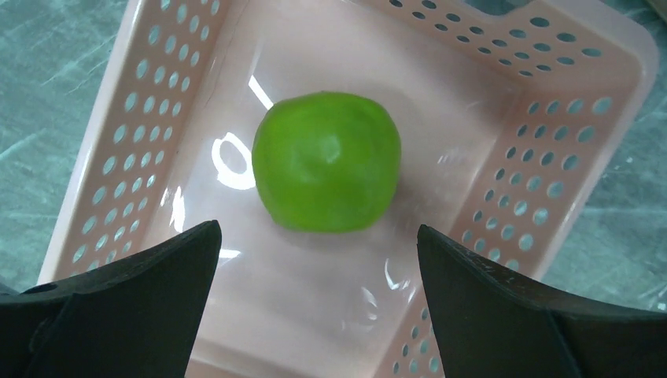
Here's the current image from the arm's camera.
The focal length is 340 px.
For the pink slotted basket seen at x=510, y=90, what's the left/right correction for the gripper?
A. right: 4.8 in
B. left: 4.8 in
A. right: 4.8 in

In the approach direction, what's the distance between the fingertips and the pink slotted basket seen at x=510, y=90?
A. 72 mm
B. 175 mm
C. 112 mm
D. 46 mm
C. 112 mm

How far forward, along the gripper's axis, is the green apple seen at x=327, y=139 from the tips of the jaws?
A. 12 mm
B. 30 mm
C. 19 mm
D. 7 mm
B. 30 mm

